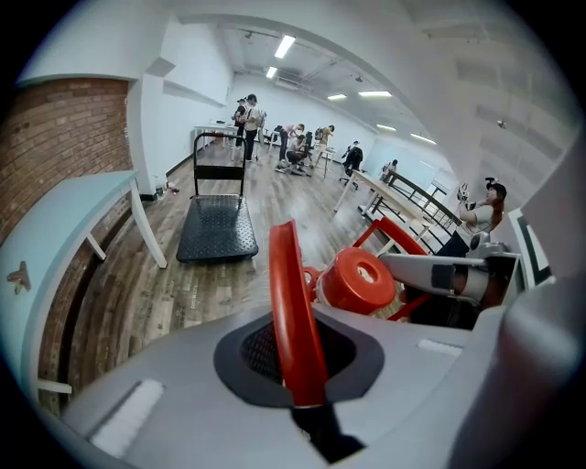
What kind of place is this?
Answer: A bright indoor room with wood-look flooring
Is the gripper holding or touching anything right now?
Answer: It's hard to tell; a red, curved piece stands right at the gripper, but it may be part of the gripper itself.
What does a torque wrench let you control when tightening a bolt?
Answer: How much turning force is applied
For the point at x=240, y=262 and the point at x=239, y=154, whose distance to the camera is larger?
Answer: The point at x=239, y=154
Would the cart at x=215, y=228 be more than 50 cm from the camera in this shot?
Answer: Yes
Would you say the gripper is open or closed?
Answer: I can't tell for sure, because the jaws aren't clearly visible from this angle.
